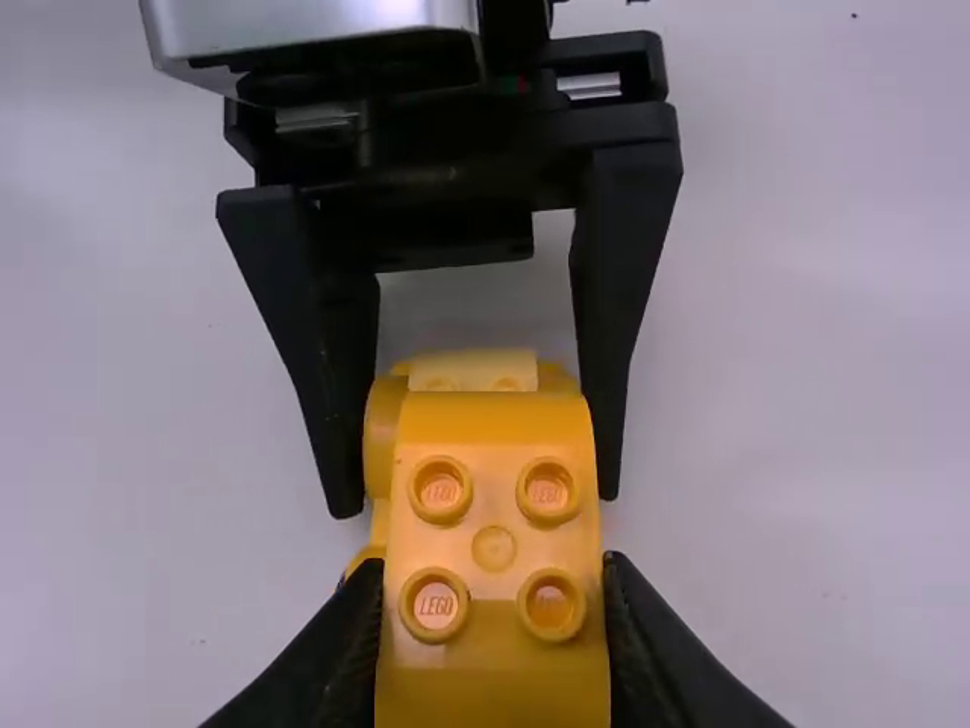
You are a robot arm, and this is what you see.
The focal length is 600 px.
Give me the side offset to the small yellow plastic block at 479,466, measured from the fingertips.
For the small yellow plastic block at 479,466: 0.002 metres to the left.
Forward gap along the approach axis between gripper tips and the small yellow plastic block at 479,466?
Looks like 0.006 metres.
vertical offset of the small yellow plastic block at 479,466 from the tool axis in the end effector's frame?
It's 0.020 metres up.
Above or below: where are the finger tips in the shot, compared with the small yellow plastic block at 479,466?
In the shot, the finger tips are below the small yellow plastic block at 479,466.
